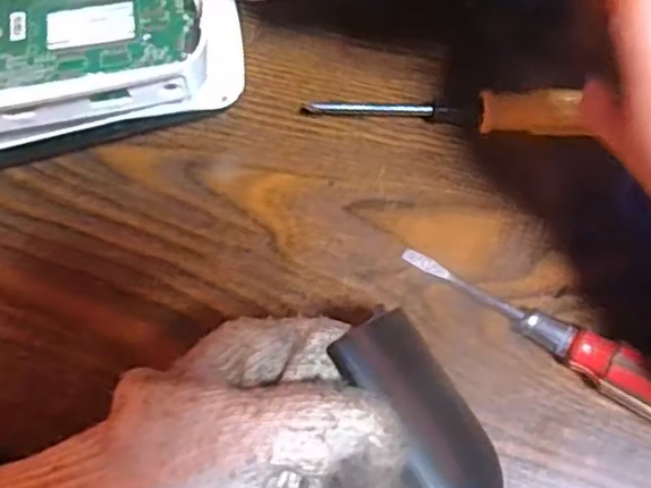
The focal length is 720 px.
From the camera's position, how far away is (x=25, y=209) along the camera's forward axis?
335mm

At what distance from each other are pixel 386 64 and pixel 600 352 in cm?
16.6

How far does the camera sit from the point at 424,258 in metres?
0.32

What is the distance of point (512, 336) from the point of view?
12.14 inches

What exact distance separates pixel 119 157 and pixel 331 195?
0.335 feet

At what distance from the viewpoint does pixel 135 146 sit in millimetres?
343

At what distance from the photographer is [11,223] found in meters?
0.33

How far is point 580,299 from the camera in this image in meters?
0.31

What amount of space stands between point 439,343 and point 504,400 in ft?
0.12

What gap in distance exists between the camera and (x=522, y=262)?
0.32 meters

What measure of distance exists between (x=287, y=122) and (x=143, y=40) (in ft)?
0.24

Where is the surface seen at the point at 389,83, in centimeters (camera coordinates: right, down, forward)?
(3.2, -7.9, 34.4)

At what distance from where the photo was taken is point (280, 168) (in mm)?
333

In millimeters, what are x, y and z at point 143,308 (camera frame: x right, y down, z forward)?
(-79, 27, 324)

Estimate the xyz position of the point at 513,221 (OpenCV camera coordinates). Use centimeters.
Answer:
(8.7, -1.1, 32.3)

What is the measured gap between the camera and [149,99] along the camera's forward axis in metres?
0.30

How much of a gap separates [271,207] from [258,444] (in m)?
0.13
